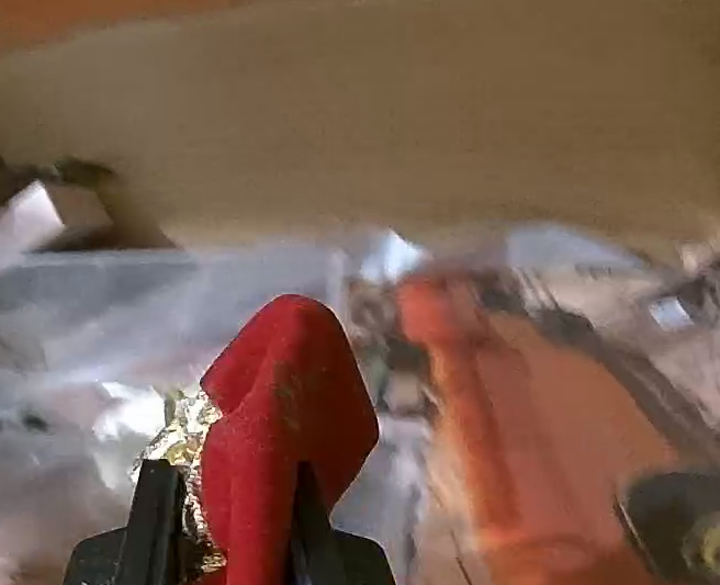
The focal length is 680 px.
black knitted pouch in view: No
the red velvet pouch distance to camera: 11 cm
